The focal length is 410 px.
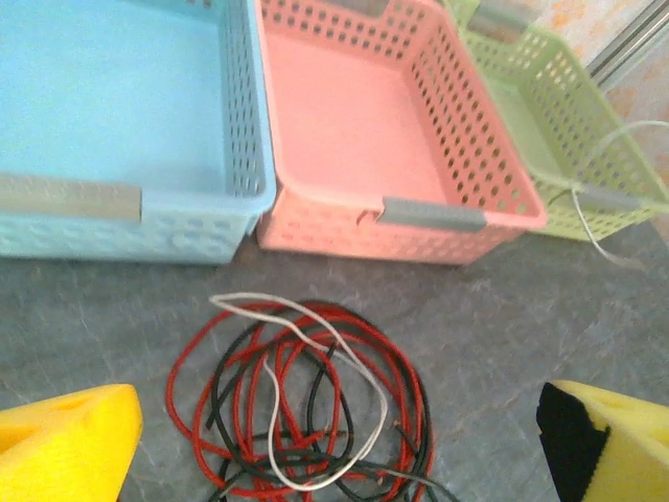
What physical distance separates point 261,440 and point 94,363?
0.100 m

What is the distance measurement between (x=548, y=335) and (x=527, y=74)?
0.395 m

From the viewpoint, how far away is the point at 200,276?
0.267 metres

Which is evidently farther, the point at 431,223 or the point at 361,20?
the point at 361,20

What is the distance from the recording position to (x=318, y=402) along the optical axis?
25.4 cm

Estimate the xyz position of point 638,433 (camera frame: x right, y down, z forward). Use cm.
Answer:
(5.0, 2.9, 6.6)

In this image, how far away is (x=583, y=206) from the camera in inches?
14.83

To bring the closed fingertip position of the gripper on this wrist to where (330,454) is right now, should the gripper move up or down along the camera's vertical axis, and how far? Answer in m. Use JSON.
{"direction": "down", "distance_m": 0.076}

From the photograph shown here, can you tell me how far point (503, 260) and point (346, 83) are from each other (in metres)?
0.244

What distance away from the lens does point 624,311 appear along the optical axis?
0.425m

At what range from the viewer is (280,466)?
0.701ft

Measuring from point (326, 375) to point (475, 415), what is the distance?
0.115 m

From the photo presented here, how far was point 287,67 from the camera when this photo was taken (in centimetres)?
41.2

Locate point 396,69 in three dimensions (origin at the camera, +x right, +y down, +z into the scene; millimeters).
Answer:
(80, -217, 488)

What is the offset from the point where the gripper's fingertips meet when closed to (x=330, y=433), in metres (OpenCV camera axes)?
(0.000, 0.067, 0.136)

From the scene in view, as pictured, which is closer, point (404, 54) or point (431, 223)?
point (431, 223)

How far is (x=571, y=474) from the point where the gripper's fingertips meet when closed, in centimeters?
4.9

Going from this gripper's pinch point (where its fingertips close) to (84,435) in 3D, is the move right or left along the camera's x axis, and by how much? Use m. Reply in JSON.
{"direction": "left", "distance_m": 0.048}

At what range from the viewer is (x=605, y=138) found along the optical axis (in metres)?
0.472

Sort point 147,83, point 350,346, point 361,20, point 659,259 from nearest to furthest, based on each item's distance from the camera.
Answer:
point 350,346 → point 147,83 → point 361,20 → point 659,259

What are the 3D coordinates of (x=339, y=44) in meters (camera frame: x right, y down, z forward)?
(0.011, -0.229, 0.452)

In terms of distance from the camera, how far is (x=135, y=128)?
0.996ft

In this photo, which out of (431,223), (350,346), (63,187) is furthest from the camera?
(350,346)

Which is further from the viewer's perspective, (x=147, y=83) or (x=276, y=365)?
(x=147, y=83)

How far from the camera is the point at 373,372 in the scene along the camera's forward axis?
0.278 m

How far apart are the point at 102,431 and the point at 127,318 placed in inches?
6.67

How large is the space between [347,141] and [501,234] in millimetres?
165
